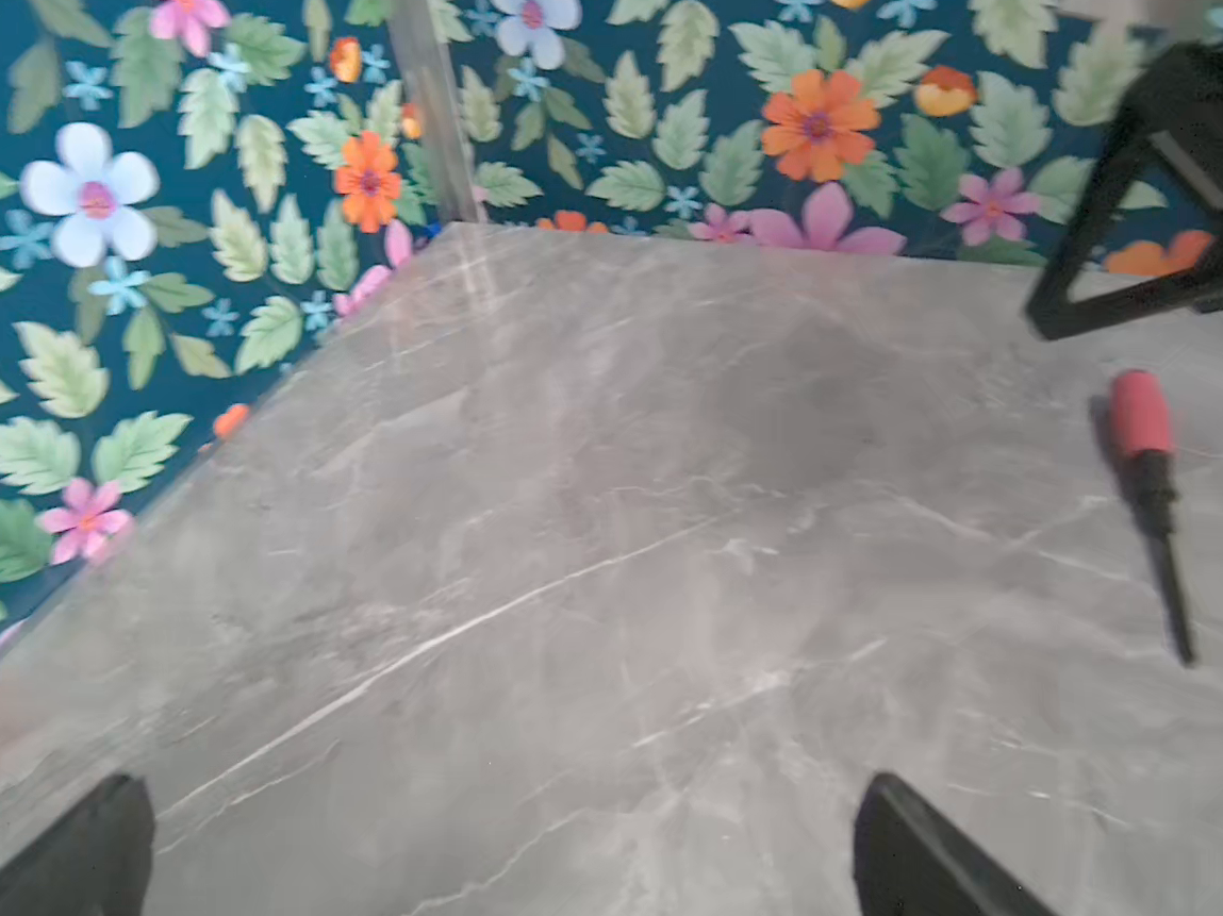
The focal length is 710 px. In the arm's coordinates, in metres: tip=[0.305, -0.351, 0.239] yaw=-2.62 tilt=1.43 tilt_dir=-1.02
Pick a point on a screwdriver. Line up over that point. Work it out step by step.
Screwdriver: at (1139, 416)
Where the gripper would land: below the picture
Offset right in the picture ≈ 0.297 m
Offset up in the picture ≈ 0.258 m
Picture right, in the arm's axes = (cos(yaw), sin(yaw)) = (cos(-2.62), sin(-2.62)) = (-0.867, -0.498)
Picture up, in the arm's axes = (-sin(yaw), cos(yaw)) = (0.498, -0.867)
Move = offset right × picture right + offset up × picture up = 0.297 × (-0.867, -0.498) + 0.258 × (0.498, -0.867) = (-0.129, -0.372) m
Target = tip + move = (0.305, -0.351) + (-0.129, -0.372) = (0.176, -0.723) m
Length of the move = √((-0.129)² + (-0.372)²) = 0.394 m
Lined up to begin with (within 0.02 m)? 0.394 ≥ 0.02, so no
